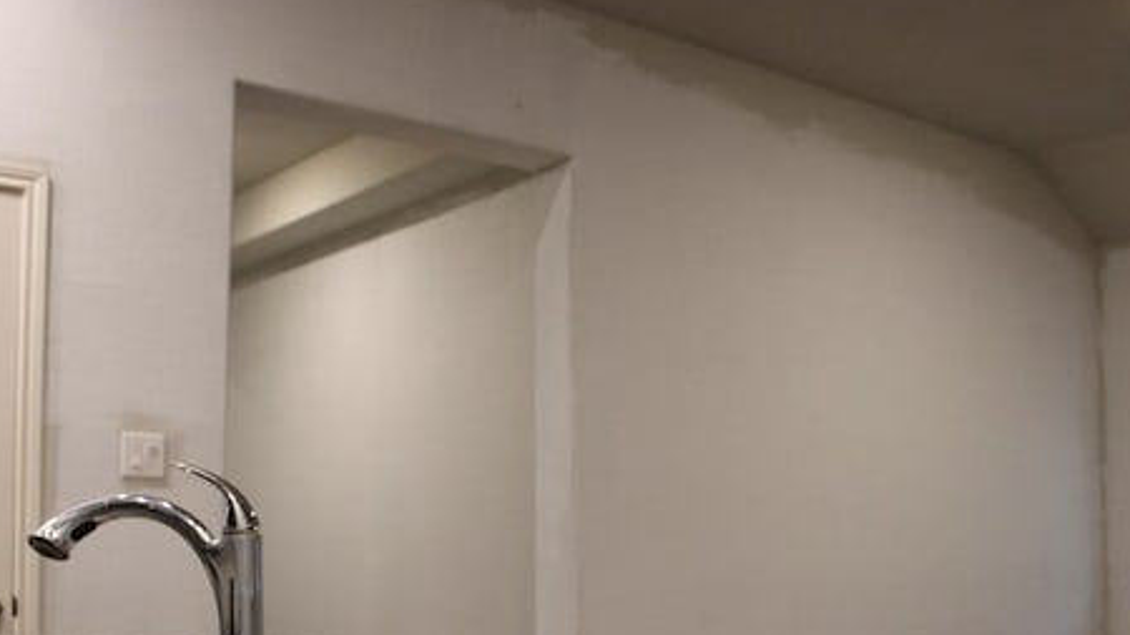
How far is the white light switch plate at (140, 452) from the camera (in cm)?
310.5
